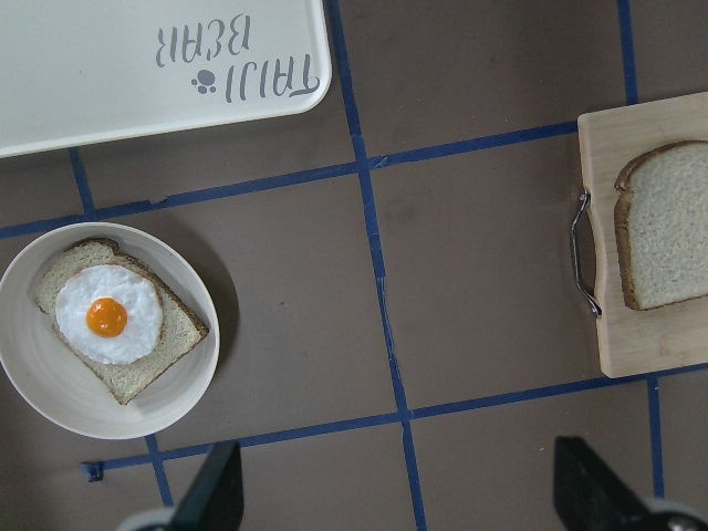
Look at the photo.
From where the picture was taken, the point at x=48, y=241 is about 17.2 inches away.
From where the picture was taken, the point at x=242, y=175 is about 17.7 inches away.
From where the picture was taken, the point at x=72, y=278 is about 17.5 inches away.
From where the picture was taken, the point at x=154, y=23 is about 16.7 inches away.
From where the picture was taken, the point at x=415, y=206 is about 17.9 inches away.
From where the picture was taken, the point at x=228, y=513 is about 5.1 inches away.
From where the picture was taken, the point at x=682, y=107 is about 16.8 inches away.
